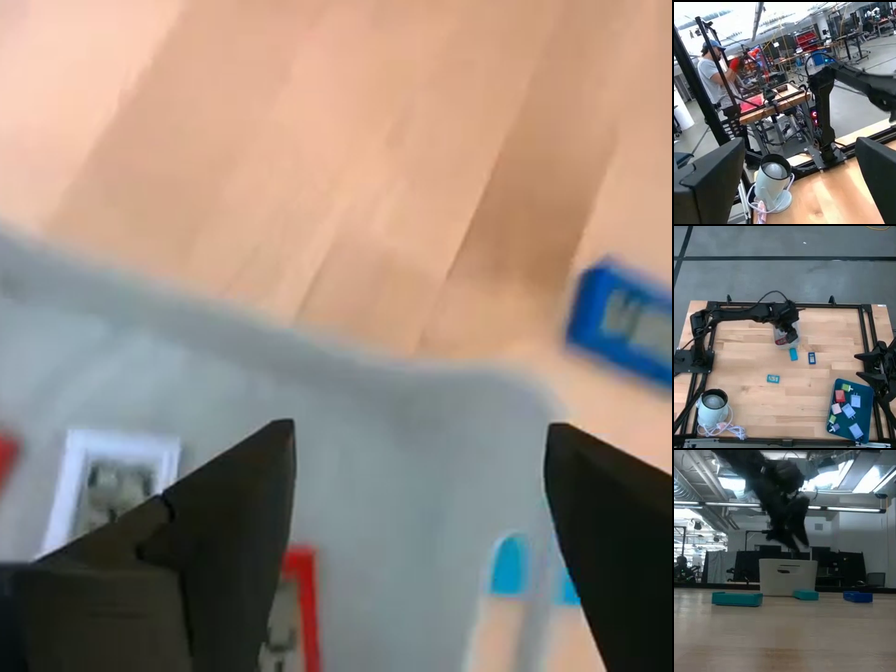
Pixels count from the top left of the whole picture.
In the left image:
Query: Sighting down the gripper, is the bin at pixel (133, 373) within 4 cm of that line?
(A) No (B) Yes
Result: (A)
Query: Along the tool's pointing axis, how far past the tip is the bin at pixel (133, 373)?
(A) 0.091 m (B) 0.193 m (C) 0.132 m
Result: (A)
